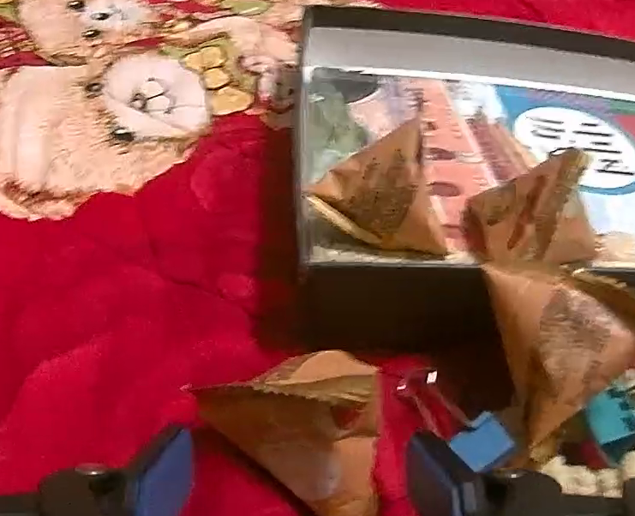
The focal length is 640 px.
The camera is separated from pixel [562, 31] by 353 mm.
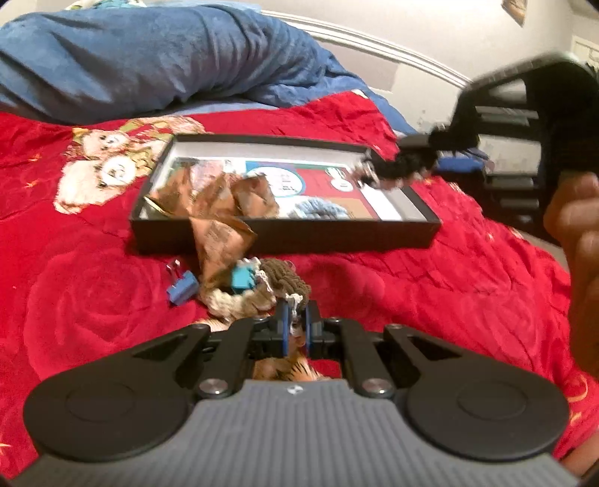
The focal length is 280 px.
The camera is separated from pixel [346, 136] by 587 mm.
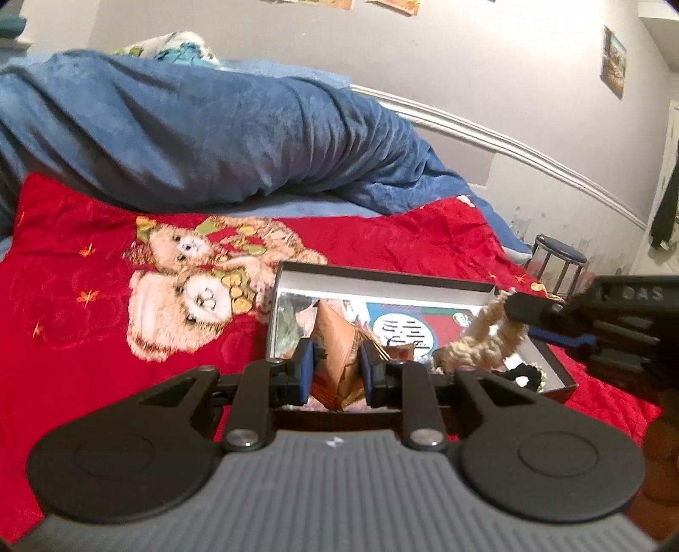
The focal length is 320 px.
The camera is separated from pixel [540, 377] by 255 mm.
